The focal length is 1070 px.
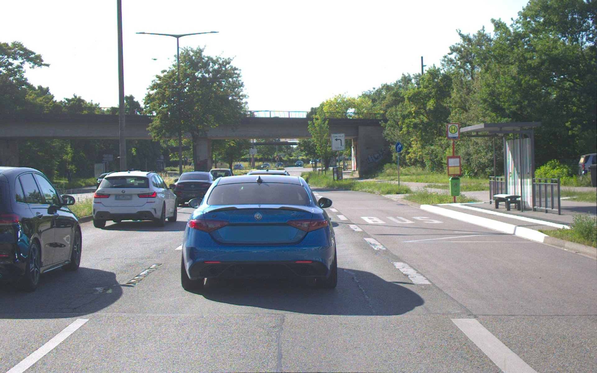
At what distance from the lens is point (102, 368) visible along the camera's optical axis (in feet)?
26.9

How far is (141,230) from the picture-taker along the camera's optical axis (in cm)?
2584

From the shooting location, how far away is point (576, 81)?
6797 cm

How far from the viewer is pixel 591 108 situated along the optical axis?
6424cm

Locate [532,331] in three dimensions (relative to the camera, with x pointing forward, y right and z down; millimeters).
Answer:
(10148, 2251, 1406)

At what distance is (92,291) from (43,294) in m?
0.65

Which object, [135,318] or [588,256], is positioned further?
[588,256]

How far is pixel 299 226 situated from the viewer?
11.8m

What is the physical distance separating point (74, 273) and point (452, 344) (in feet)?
22.9

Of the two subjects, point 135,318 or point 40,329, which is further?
point 135,318

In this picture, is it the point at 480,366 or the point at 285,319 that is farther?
the point at 285,319

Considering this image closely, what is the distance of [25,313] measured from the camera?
11230 mm

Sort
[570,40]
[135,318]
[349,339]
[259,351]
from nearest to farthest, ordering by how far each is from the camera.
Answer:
[259,351]
[349,339]
[135,318]
[570,40]

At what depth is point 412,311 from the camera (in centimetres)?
1139

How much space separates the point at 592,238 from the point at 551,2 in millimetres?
43761

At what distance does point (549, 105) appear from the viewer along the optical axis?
198 feet

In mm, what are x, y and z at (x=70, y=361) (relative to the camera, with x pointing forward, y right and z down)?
(8513, -1809, 1416)

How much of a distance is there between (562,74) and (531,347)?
5653 cm

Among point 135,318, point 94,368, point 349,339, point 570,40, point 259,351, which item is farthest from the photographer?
point 570,40

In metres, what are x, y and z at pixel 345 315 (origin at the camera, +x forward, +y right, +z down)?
(11.19, 0.52, 1.39)

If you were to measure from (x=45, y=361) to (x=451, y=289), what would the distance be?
6.30 m

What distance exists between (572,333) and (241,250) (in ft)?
12.3

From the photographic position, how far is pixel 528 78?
2423 inches
